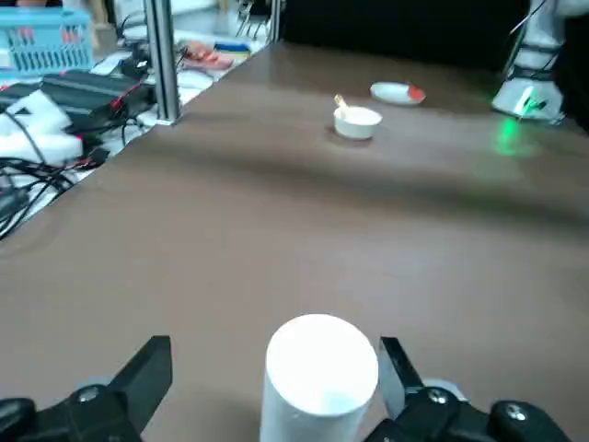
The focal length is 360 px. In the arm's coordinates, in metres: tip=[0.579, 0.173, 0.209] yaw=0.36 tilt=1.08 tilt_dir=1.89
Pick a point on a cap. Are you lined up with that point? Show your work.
Cap: pixel (321, 368)
Where the gripper would land if lowered straight down: (275, 378)
Error right in the image ≈ 0.023 m
Error up in the image ≈ 0.007 m
Image right, in the arm's axes = (cos(yaw), sin(yaw)) = (cos(0.36), sin(0.36)) = (0.936, 0.352)
Image up, in the arm's axes = (-sin(yaw), cos(yaw)) = (-0.352, 0.936)
Move = error right × image right + error up × image up = 0.023 × (0.936, 0.352) + 0.007 × (-0.352, 0.936) = (0.019, 0.015) m
Goal = tip + move = (0.579, 0.173) + (0.019, 0.015) = (0.598, 0.188) m
Length of the move = √(0.019² + 0.015²) = 0.024 m
Lined up (within 0.02 m)? 0.024 ≥ 0.02, so no
